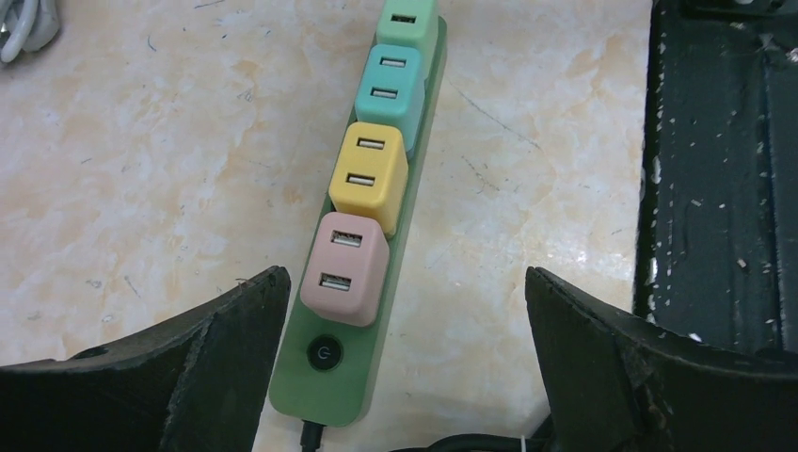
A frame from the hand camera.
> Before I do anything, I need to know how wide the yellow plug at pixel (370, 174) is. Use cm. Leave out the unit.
3.5
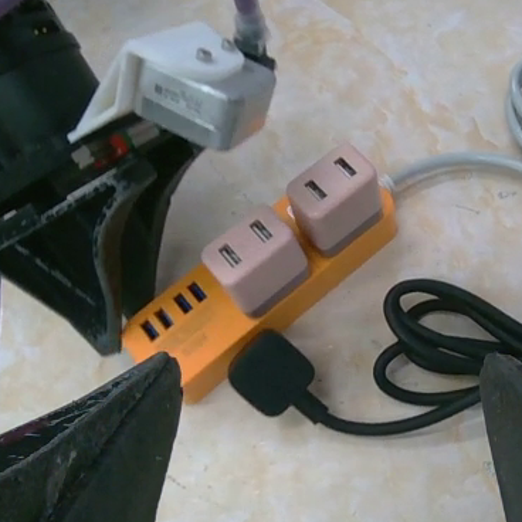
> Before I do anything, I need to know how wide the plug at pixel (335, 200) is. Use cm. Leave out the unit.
4.5
